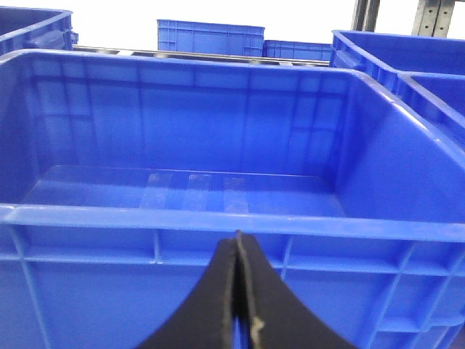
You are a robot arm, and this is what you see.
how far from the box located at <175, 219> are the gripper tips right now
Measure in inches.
2.7 inches
